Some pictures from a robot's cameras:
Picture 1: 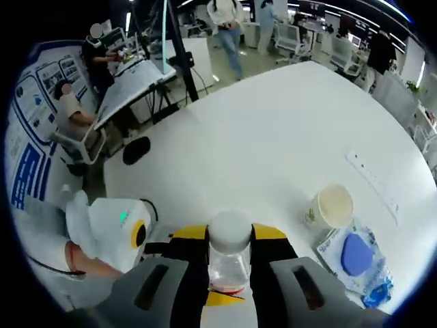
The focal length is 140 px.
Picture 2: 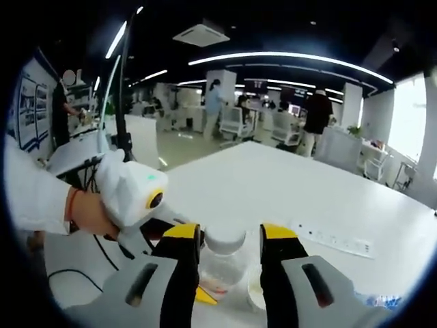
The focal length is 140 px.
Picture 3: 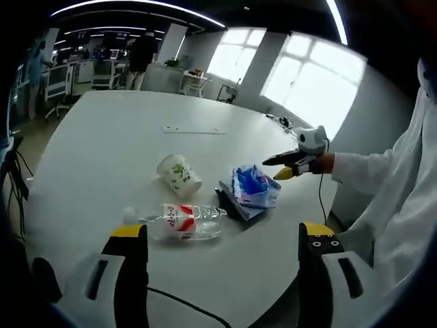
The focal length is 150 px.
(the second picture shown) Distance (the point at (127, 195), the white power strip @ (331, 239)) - 0.41 meters
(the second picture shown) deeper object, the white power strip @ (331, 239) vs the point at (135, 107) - The point at (135, 107)
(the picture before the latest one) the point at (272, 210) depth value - 0.36 meters
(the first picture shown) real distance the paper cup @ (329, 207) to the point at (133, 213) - 0.27 meters
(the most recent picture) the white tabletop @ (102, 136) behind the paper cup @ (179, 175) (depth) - 0.05 meters
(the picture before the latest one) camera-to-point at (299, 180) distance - 0.53 meters
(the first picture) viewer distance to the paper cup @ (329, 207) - 0.19 meters
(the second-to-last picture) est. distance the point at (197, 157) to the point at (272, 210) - 2.33 meters
